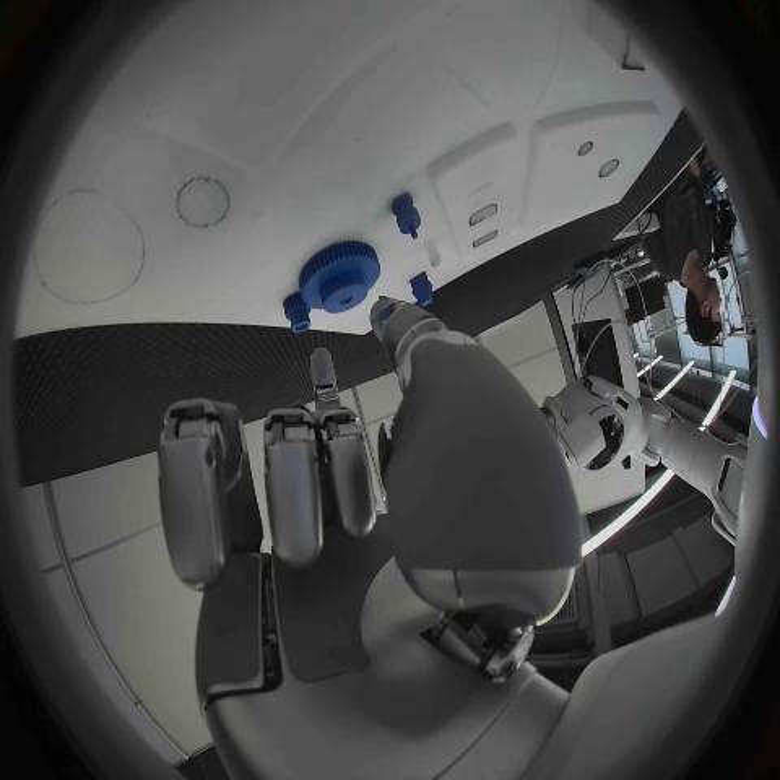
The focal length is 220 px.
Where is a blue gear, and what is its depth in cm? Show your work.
Location: (340, 277)
Endpoints: (309, 306), (369, 246)
Apparent size = sqrt((369 - 309)^2 + (306 - 246)^2) = 85 px
Real size: about 5.7 cm
Distance = focal length * real size / apparent size = 220 * 5.7 / 85 = 14.8 cm
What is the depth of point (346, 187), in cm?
9.3
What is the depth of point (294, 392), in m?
0.574
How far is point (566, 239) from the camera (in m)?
0.240
